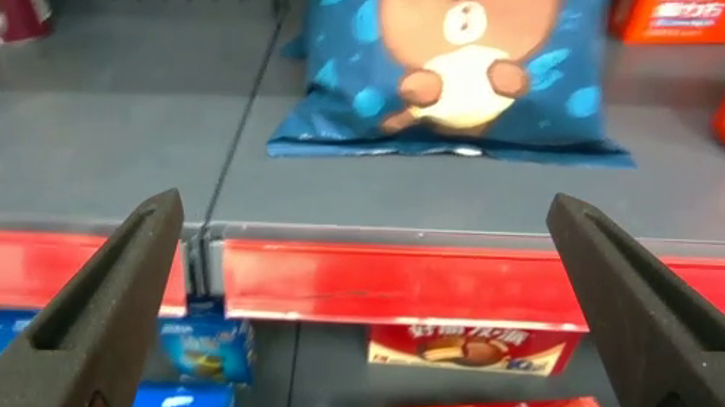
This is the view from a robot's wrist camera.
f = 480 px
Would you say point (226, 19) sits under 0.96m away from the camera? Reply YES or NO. YES.
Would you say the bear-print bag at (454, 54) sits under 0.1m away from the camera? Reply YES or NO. NO.
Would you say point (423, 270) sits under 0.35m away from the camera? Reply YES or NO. YES.
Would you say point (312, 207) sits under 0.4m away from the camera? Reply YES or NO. YES.
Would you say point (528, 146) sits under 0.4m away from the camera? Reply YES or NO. YES.
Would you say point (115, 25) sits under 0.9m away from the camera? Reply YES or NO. YES.
